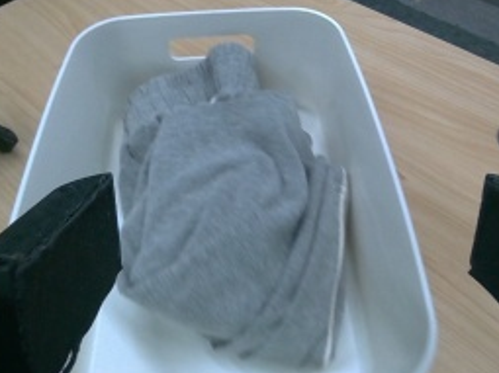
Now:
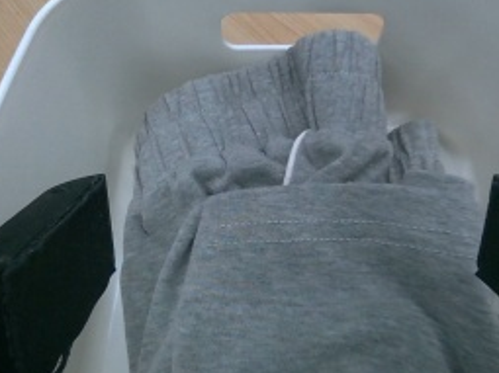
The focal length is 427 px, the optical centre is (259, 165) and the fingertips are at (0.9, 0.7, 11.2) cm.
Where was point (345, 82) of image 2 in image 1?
[232, 66]
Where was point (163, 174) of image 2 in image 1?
[140, 121]
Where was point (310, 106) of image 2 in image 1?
[216, 81]
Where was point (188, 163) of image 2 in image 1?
[154, 114]
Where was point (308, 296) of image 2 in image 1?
[212, 152]
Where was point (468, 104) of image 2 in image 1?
[308, 82]
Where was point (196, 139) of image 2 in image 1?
[158, 104]
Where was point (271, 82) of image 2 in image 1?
[198, 76]
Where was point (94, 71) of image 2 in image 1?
[99, 74]
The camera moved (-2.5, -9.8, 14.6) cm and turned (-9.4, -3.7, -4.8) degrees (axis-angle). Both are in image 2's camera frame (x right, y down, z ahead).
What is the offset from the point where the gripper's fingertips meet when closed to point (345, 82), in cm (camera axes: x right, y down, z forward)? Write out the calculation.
Match in image 1: (232, 66)
Lens distortion: small
Corrected for the turn = (232, 66) rotated by (9.4, 3.7, 4.8) degrees = (271, -12)
Shift in y = -12 − 82 = -94 px
Pixels from centre = -12 − 165 = -177 px
Depth = (focal length × move down − pixels from centre × move ahead) / shift = (427 × (-9.8) − (-177) × 14.6) / (-94) = (-4184.6 − (-2584.2)) / (-94) = -1600.4 / (-94) = 17.0 cm
Right of the camera = (x − centre x) × depth / focal length = (345 − 259) × 17.0 / 427 = 3.4 cm
Down from the camera = (y − centre y) × depth / focal length = (82 − 165) × 17.0 / 427 = -3.3 cm
From the fingertips = (right, down, depth) − fingertips = (3.4, -3.3, 17.0) − (0.9, 0.7, 11.2) = (2.5, -4.0, 5.8) cm
Between the fingers? no
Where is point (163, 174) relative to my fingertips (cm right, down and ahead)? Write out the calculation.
Match in image 1: (140, 121)
Lens distortion: small
Corrected for the turn = (140, 121) rotated by (9.4, 3.7, 4.8) degrees = (173, 41)
Shift in y = 41 − 174 = -133 px
Pixels from centre = 41 − 165 = -124 px
Depth = (focal length × move down − pixels from centre × move ahead) / shift = (427 × (-9.8) − (-124) × 14.6) / (-133) = (-4184.6 − (-1810.4)) / (-133) = -2374.2 / (-133) = 17.9 cm
Right of the camera = (x − centre x) × depth / focal length = (163 − 259) × 17.9 / 427 = -4.0 cm
Down from the camera = (y − centre y) × depth / focal length = (174 − 165) × 17.9 / 427 = 0.4 cm
From the fingertips = (right, down, depth) − fingertips = (-4.0, 0.4, 17.9) − (0.9, 0.7, 11.2) = (-4.9, -0.3, 6.7) cm
Between the fingers? no
